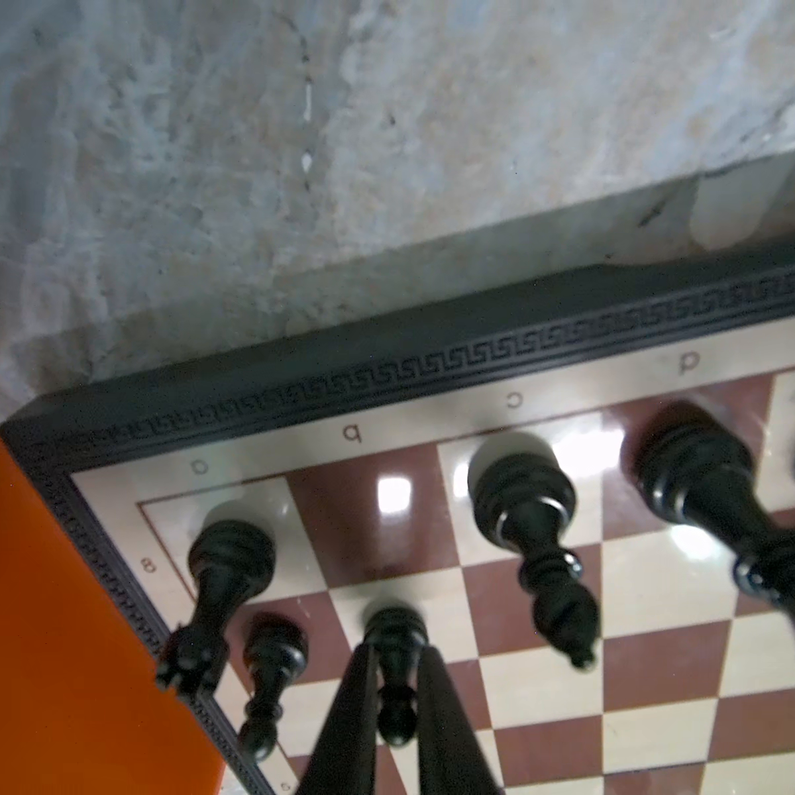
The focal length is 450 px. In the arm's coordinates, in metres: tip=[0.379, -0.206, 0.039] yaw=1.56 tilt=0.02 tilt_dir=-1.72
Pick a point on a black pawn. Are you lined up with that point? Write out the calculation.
Black pawn: pixel (394, 630)
Spot straight below the gripper: (390, 618)
Gap right in the image ≈ 0.001 m
Gap up in the image ≈ -0.003 m
Image right, in the arm's axes = (cos(yaw), sin(yaw)) = (cos(1.56), sin(1.56)) = (0.011, 1.000)
Image up, in the arm's axes = (-sin(yaw), cos(yaw)) = (-1.000, 0.011)
Move = gap right · image right + gap up · image up = 0.001 · (0.011, 1.000) + (-0.003) · (-1.000, 0.011) = (0.003, 0.001) m
Target = tip + move = (0.379, -0.206) + (0.003, 0.001) = (0.382, -0.205) m
Distance to move = √(0.003² + 0.001²) = 0.003 m
Lined up (within 0.02 m)? 0.003 < 0.02, so yes
